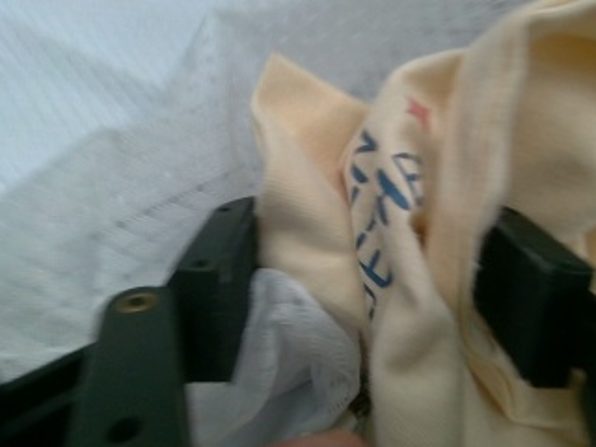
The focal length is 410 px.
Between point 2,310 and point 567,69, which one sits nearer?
point 567,69

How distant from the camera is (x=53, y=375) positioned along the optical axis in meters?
0.071

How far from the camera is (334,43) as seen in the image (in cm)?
20.3

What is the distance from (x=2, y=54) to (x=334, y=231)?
6.87 inches

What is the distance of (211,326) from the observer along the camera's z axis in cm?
7.9

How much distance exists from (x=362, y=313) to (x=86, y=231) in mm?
105

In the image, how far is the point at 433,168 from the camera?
0.307 ft

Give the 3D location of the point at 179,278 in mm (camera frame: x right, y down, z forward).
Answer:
(-22, 10, 79)

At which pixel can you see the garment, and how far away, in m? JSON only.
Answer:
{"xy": [582, 140], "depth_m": 0.089}

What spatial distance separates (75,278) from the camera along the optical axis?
0.140m

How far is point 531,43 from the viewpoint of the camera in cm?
8.6

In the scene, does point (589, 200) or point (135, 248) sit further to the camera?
point (135, 248)

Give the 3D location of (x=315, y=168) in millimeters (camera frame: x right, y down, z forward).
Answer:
(5, -16, 117)

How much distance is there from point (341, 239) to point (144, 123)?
0.358 feet

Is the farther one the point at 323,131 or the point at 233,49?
the point at 233,49

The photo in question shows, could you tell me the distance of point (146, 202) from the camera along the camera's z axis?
15.5 cm

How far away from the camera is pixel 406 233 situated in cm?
8.8

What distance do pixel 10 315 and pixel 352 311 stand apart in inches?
4.35
